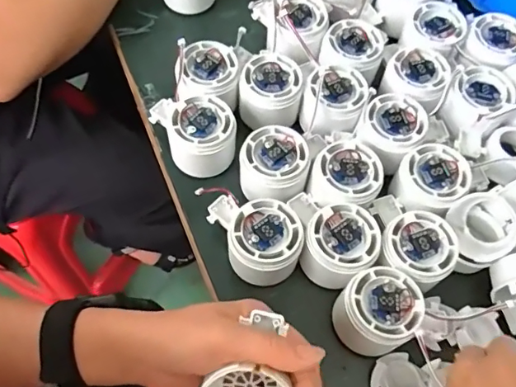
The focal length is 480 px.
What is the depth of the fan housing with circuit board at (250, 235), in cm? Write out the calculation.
Endpoints: (207, 219), (300, 220)
Actual size: about 7.5 cm
Size in pixels = sqrt((300 - 207)^2 + (220 - 219)^2) = 93 px
Distance = focal length * actual size / size in pixels = 480 * 7.5 / 93 = 38.7 cm
